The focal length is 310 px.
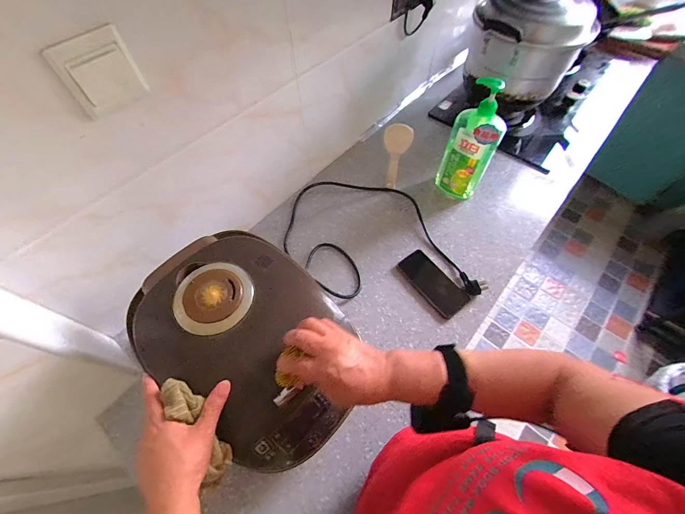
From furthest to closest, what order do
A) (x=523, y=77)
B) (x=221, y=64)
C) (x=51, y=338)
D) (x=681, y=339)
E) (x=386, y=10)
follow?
(x=681, y=339)
(x=523, y=77)
(x=386, y=10)
(x=221, y=64)
(x=51, y=338)

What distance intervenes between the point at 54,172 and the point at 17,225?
0.091 meters

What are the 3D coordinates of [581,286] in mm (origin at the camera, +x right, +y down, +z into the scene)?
(1134, 141, 1481)

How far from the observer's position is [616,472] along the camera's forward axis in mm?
211

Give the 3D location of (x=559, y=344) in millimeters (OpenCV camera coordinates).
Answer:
(949, 382, 1367)

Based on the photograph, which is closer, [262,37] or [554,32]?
[262,37]

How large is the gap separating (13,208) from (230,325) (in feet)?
1.080

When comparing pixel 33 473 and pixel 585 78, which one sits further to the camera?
pixel 585 78

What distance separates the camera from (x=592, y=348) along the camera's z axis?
1.359m

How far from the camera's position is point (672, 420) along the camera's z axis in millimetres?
230

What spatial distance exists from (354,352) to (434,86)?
1.052 m

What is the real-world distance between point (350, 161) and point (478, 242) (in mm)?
409

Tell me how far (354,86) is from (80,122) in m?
0.597

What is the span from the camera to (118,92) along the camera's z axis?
41.3 centimetres

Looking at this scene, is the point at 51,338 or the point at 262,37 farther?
the point at 262,37

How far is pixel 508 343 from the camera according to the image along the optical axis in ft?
4.448

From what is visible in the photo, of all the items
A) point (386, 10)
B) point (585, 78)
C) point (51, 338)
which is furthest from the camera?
point (585, 78)

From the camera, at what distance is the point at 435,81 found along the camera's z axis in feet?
3.628

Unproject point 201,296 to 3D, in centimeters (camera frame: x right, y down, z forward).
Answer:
(-19.2, 5.4, 42.6)

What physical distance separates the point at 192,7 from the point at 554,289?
1.681m

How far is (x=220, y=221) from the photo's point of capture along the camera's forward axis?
2.250ft

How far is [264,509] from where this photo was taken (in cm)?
50.6

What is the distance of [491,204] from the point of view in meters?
0.817
